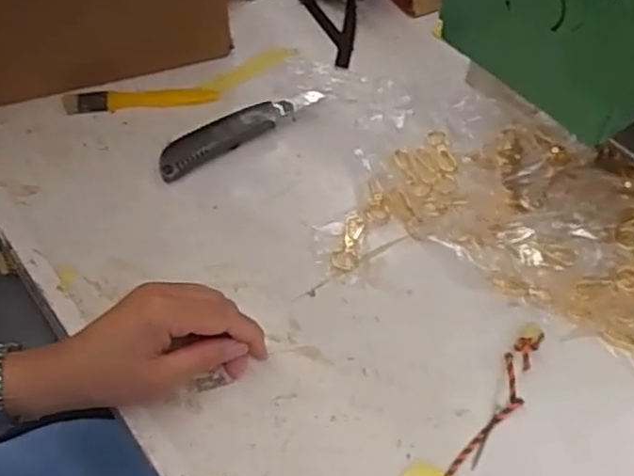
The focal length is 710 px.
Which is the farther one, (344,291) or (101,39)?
(101,39)

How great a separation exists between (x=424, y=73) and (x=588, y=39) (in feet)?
1.030

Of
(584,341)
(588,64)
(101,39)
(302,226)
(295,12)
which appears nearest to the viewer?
(588,64)

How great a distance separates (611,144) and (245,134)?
1.144 feet

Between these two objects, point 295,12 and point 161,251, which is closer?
point 161,251

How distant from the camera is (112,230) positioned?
627 millimetres

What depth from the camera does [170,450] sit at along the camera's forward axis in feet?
1.673

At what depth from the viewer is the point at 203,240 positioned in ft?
2.061

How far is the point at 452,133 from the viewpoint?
0.706m

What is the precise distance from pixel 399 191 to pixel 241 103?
18.5 cm

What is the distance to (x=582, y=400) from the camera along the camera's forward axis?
54.6 cm

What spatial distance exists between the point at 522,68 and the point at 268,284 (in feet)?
0.865

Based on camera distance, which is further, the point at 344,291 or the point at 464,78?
the point at 464,78

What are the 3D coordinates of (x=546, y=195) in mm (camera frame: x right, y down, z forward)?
(203, -38, 628)

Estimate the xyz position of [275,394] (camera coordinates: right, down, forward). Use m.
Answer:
(-0.032, 0.120, 0.541)

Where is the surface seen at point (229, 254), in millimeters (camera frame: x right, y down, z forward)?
(-77, 14, 616)

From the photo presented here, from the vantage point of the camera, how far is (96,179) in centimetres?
66.4

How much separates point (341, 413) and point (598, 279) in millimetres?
243

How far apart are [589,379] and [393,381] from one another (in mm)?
155

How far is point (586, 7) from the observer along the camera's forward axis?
1.439 feet

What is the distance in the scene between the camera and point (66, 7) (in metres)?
0.683

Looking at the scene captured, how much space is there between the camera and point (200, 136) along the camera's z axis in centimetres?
66.6

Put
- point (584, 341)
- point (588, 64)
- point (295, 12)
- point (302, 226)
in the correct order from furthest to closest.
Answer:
point (295, 12) > point (302, 226) > point (584, 341) > point (588, 64)
